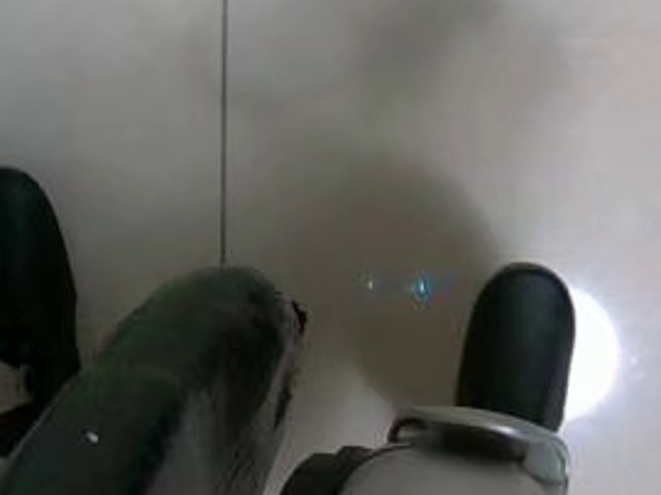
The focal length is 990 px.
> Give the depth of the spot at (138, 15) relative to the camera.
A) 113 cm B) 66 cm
B
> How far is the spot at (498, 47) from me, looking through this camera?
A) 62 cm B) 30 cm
A
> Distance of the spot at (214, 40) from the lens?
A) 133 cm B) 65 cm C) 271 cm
B
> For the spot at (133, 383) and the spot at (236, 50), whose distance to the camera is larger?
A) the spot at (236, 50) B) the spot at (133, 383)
A
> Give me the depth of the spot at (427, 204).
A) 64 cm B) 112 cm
A
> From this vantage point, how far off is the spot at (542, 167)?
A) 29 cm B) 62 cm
B
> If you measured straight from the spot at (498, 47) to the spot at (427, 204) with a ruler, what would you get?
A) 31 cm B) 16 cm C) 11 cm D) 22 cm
C
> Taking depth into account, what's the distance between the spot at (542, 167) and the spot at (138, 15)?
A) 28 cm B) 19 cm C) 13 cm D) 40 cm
A
